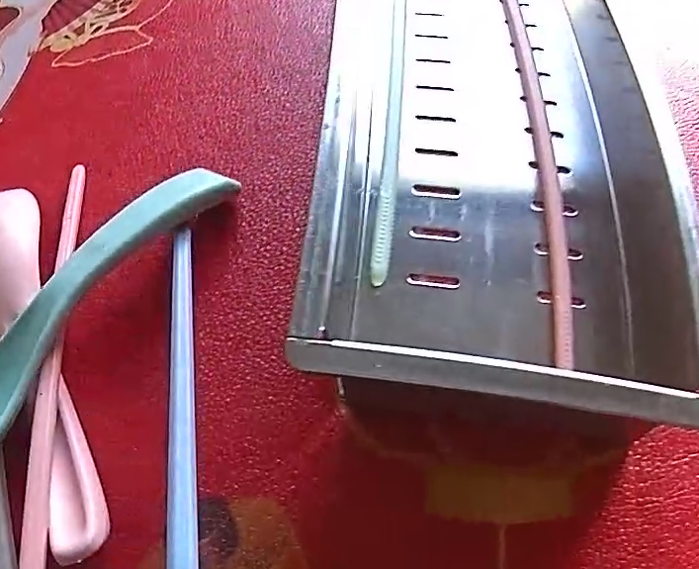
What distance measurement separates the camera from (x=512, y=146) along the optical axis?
0.652ft

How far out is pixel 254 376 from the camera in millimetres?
165

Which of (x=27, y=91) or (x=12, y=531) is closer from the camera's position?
(x=12, y=531)

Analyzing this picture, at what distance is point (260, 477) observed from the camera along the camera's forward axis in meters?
0.15

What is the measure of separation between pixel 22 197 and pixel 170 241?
0.203 ft

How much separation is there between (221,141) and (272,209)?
38mm

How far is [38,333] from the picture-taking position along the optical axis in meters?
0.15

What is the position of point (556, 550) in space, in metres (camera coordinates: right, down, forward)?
(0.055, 0.061, 0.137)

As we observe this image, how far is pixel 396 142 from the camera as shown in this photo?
0.651 ft

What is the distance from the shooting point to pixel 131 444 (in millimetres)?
157

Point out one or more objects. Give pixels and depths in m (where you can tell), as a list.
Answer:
- blue chopstick (182, 415)
- steel tray (666, 198): 0.146 m

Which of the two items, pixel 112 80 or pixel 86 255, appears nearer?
pixel 86 255

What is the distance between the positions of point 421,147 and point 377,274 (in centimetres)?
5.3

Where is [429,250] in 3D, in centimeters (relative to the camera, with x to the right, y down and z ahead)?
(2.4, -1.0, 17.9)

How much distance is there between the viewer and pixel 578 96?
8.31 inches

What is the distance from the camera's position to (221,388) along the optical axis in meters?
0.16

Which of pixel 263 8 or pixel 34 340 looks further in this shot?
pixel 263 8

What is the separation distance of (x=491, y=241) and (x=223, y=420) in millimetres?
94
